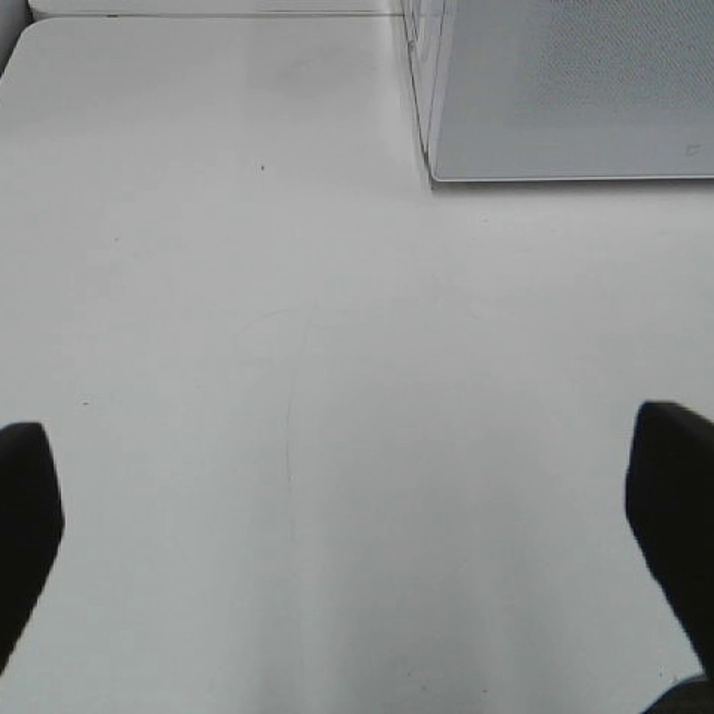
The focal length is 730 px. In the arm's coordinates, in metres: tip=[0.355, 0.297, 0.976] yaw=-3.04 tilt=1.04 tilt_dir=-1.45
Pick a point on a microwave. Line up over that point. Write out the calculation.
Microwave: at (534, 89)
Where the gripper would land: below the image
Gap right in the image ≈ 0.119 m
Gap up in the image ≈ 0.359 m
Image right, in the arm's axes = (cos(yaw), sin(yaw)) = (cos(-3.04), sin(-3.04)) = (-0.995, -0.101)
Image up, in the arm's axes = (-sin(yaw), cos(yaw)) = (0.101, -0.995)
Move = gap right · image right + gap up · image up = 0.119 · (-0.995, -0.101) + 0.359 · (0.101, -0.995) = (-0.082, -0.369) m
Target = tip + move = (0.355, 0.297) + (-0.082, -0.369) = (0.273, -0.072) m
Length of the move = √((-0.082)² + (-0.369)²) = 0.378 m
Lined up before the move (within 0.02 m)? 0.378 ≥ 0.02, so no
